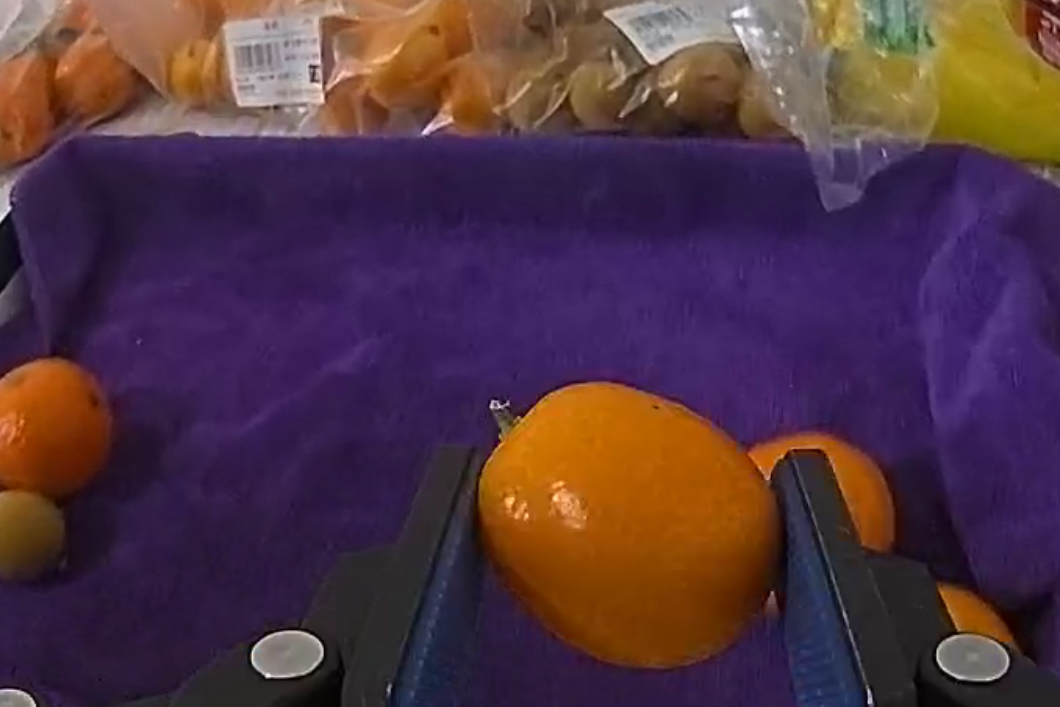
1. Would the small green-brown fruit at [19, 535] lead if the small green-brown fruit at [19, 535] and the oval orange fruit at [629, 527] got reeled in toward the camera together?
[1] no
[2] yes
1
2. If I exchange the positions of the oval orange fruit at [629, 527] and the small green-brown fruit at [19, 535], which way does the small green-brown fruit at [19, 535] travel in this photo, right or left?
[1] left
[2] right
2
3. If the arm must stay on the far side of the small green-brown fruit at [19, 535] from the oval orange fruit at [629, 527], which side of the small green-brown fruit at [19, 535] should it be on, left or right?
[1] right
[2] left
2
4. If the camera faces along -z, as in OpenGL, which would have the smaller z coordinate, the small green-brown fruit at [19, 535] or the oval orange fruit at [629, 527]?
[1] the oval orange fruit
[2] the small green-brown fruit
2
